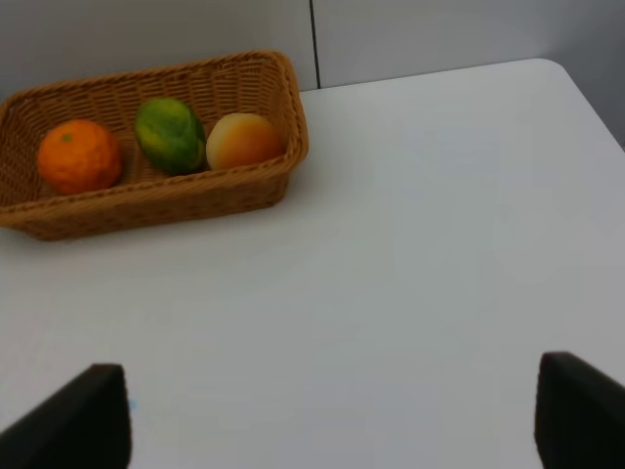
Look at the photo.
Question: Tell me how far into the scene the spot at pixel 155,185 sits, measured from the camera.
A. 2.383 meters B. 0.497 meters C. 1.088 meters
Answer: B

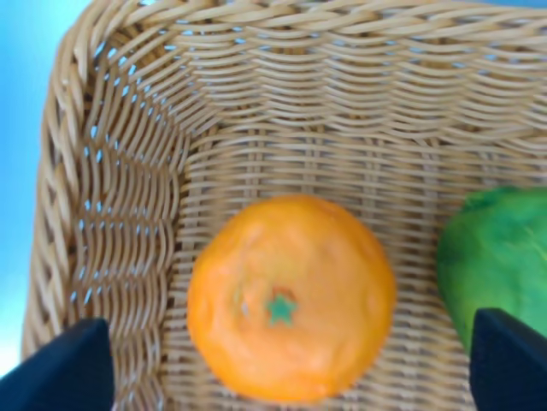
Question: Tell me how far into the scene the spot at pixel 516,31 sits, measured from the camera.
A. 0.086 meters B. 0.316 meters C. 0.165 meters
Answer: C

